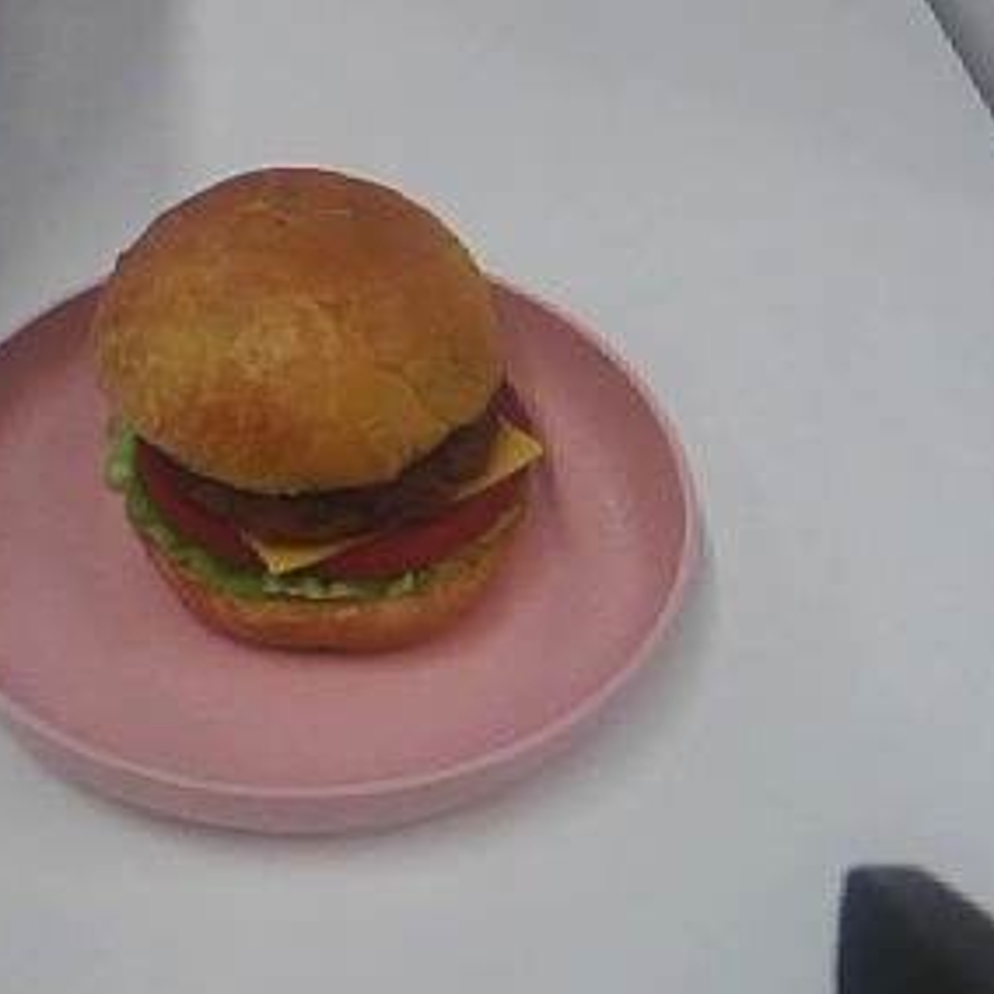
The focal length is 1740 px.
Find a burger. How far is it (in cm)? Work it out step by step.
Pixel: (320, 463)
Endpoints: (237, 176), (380, 648)
Span in pixels = √((380 − 237)² + (648 − 176)²) = 493 px
Physical span ≈ 12.3 cm
Distance = focal length × physical span ÷ span in pixels = 1740 × 12.3 ÷ 493 = 43.4 cm
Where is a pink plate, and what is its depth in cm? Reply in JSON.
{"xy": [180, 719], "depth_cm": 43.6}
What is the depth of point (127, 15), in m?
0.67
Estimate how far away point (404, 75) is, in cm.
64.9
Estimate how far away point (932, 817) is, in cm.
42.5
